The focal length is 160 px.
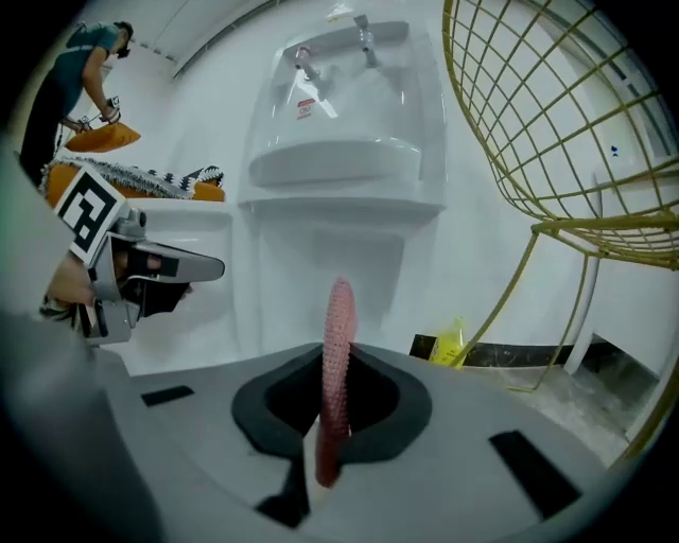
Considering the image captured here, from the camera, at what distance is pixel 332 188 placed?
162mm

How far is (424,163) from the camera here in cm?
12.9

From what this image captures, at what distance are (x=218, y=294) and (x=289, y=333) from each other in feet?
0.61

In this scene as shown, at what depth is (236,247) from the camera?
24.3 cm

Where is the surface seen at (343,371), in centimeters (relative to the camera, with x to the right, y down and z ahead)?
(0.2, 5.9, 8.0)

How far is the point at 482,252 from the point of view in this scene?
0.34 m

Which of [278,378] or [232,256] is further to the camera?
[232,256]

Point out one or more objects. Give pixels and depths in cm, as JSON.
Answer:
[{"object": "open cabinet", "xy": [317, 269], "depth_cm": 41.7}, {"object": "small yellow bottle", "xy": [451, 343], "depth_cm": 32.1}]

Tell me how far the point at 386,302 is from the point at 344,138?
329mm

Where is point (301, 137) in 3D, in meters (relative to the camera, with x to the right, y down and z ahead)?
(-0.056, -0.194, 0.199)

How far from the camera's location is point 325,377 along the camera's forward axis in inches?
3.13

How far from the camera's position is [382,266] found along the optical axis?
13.97 inches

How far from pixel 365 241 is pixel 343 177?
21.6 cm

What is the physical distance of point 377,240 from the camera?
34.8 cm

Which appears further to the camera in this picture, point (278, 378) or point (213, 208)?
point (213, 208)

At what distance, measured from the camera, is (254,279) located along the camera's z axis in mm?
274

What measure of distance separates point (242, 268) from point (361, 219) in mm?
217

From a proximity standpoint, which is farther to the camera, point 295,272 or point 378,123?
point 295,272
